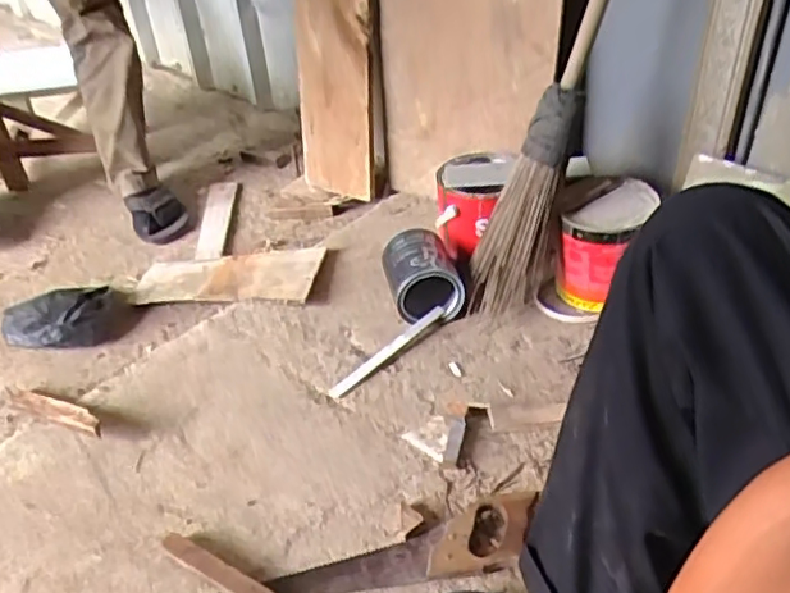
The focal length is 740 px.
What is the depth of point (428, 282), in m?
1.155
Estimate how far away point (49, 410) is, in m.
1.077
